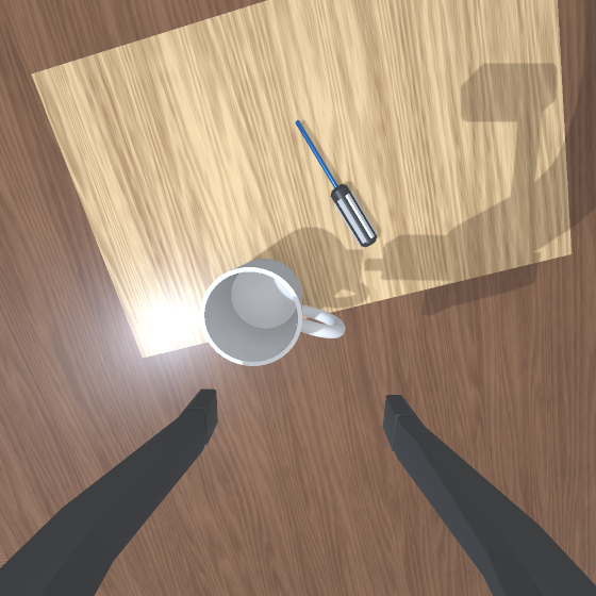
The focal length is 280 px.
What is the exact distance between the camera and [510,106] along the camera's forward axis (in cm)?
23.2

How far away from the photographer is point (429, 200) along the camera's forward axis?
0.25 meters

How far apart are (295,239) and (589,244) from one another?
0.27m

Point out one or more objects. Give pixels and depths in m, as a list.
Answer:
- screwdriver (346, 202): 0.233 m
- mug (260, 314): 0.266 m

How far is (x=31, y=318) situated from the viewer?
0.28m

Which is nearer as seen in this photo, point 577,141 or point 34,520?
point 577,141

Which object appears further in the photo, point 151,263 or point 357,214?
point 151,263

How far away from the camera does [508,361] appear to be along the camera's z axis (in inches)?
11.02

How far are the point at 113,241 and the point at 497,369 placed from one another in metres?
0.39

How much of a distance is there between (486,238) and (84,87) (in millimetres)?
366

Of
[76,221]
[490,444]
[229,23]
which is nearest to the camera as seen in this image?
[229,23]

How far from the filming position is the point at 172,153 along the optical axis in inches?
9.52

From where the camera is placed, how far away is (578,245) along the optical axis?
0.26m

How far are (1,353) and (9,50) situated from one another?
269 millimetres

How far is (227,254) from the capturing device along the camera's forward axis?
0.850ft

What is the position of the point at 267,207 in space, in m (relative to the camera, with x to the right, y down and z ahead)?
(-0.027, -0.081, 0.250)

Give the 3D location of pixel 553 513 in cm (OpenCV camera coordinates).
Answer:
(28.7, 24.2, 31.7)

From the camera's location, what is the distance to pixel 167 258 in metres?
0.26
